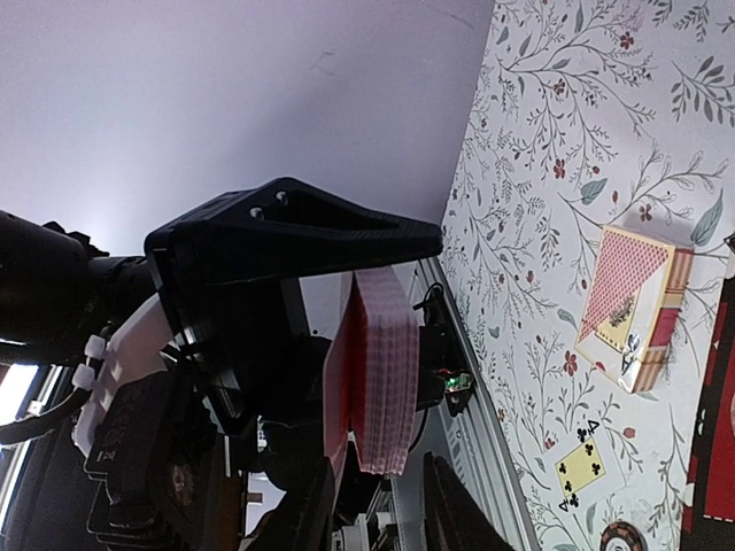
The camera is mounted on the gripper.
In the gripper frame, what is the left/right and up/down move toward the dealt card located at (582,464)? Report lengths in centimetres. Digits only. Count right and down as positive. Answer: (16.1, 14.7)
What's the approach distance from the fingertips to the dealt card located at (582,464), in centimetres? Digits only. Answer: 9.5
